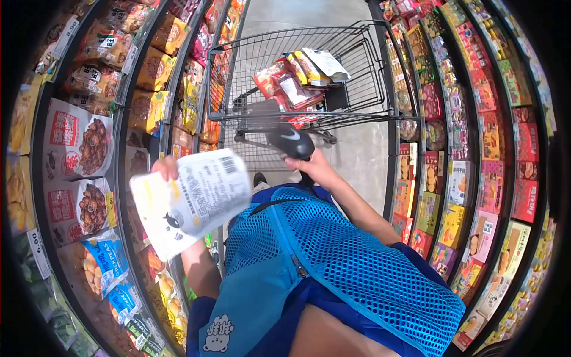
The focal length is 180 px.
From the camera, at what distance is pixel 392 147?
4.459 feet

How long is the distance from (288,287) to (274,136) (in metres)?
0.30

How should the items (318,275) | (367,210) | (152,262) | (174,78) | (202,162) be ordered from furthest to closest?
(174,78)
(152,262)
(367,210)
(202,162)
(318,275)

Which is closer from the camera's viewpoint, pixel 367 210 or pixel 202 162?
pixel 202 162

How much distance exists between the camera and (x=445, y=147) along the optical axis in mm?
815

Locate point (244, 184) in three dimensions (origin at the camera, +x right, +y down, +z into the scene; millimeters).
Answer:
(-85, 20, 388)

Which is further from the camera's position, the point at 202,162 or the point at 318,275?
the point at 202,162

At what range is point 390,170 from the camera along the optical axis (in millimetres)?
1398

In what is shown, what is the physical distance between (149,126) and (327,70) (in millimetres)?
734

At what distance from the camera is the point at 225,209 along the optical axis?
1.175 feet

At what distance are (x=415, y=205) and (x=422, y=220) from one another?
13.5 centimetres

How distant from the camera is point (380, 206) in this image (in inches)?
52.94

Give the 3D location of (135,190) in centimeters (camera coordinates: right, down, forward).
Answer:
(-26.7, 2.8, 24.6)

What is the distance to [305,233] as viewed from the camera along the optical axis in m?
0.27

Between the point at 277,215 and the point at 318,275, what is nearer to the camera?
the point at 318,275

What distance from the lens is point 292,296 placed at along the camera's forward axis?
0.550 ft

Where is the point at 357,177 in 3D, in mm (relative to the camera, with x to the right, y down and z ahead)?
(619, 13, 1445)

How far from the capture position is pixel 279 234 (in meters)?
0.27

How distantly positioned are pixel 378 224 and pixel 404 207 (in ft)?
3.69

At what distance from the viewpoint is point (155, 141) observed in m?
0.55

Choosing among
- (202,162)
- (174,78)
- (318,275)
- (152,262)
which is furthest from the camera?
(174,78)

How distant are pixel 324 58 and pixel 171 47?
67.0cm

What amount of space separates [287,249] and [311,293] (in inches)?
3.25
